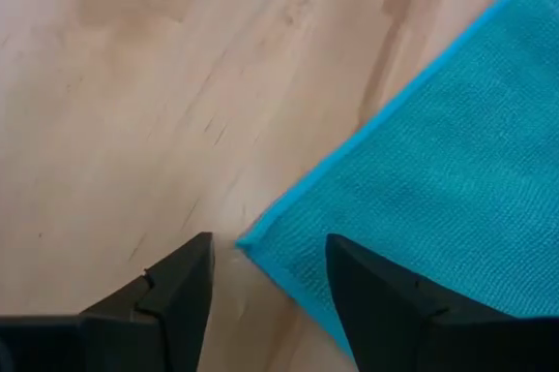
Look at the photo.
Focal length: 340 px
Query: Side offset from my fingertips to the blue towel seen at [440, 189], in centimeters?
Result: Right: 5.4 centimeters.
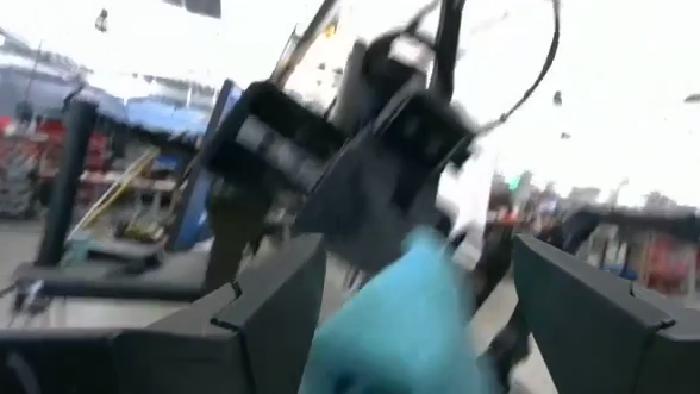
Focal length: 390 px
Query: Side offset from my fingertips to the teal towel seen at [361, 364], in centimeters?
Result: Left: 1.6 centimeters.
